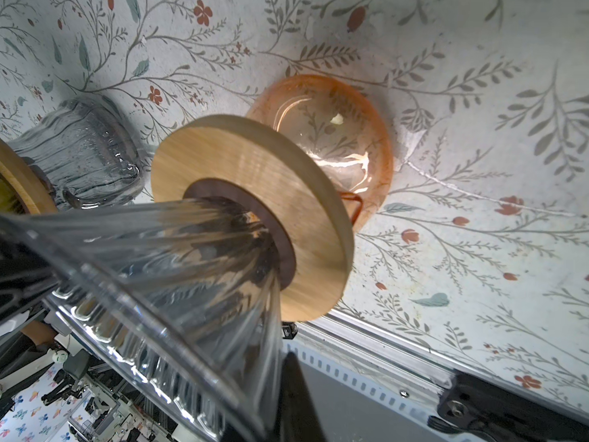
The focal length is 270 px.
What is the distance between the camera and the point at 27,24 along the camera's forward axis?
25.0 cm

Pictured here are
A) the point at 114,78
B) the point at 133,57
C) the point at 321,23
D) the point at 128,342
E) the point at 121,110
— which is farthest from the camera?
the point at 121,110

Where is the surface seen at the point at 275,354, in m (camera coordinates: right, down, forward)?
(-0.006, 0.036, 0.079)

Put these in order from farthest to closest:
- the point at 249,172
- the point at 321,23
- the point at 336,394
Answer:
the point at 336,394 → the point at 321,23 → the point at 249,172

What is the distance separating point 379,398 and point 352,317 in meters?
0.129

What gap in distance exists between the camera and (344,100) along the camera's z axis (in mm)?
157

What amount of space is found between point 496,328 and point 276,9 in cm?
25.1

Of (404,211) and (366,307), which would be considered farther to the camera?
(366,307)

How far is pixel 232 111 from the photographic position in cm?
20.4

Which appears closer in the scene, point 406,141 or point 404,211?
point 406,141

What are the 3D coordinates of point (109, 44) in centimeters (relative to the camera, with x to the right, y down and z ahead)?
(-16.1, -14.3, 22.0)

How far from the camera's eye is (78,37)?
23.0 centimetres

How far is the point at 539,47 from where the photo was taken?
0.121 m

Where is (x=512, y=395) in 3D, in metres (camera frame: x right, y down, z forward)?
(0.176, 0.132, 0.238)

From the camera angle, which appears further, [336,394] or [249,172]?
[336,394]

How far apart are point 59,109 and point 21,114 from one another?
0.682ft

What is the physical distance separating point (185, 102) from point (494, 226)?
0.236 meters

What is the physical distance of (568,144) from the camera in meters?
0.136

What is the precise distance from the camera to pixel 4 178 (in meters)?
0.199

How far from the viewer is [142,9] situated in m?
0.188

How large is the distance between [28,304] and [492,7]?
0.218 m

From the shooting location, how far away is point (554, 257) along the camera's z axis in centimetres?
16.6
